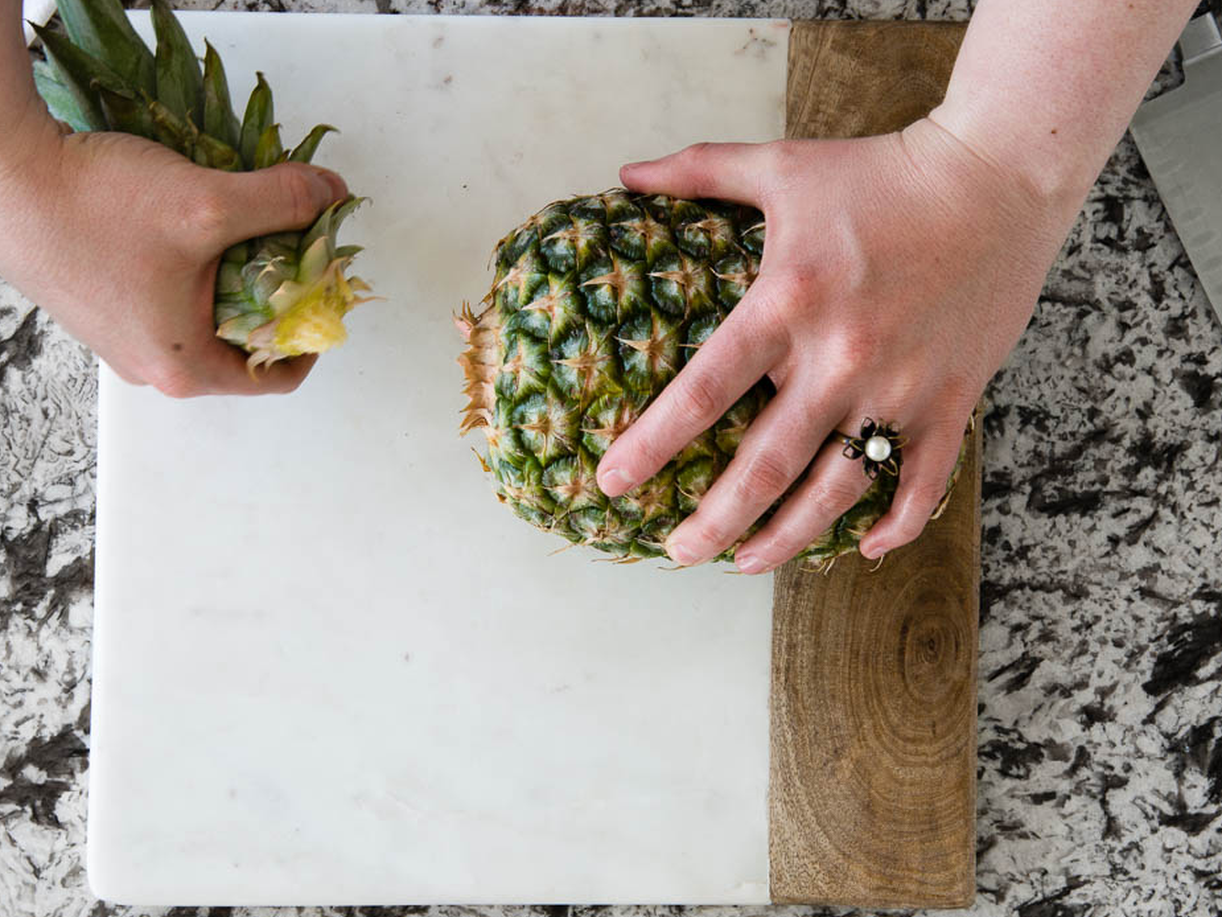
[request] Before I do anything, I need to know how wide the pineapple at [613, 361] is.
a) 120 millimetres b) 59 millimetres
[reply] a
[request] what depth is the pineapple at [613, 361] at
a) 496 millimetres b) 236 millimetres
[reply] a
